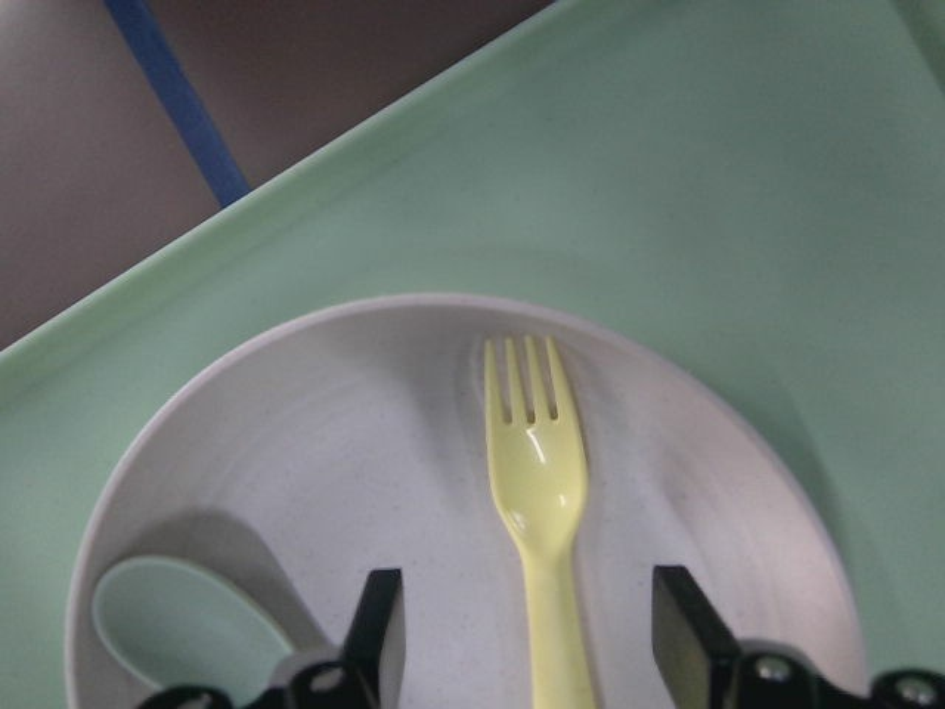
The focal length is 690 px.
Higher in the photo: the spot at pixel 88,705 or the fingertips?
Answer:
The fingertips are higher in the photo.
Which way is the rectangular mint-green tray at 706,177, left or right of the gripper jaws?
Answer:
Looks like right.
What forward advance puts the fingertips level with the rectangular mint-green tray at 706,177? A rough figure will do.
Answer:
Still 3 centimetres.
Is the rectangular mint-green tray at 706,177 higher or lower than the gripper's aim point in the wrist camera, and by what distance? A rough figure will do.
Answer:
Go 10 centimetres up.
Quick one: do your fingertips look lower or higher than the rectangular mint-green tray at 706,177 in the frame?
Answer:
The fingertips are lower in the frame.
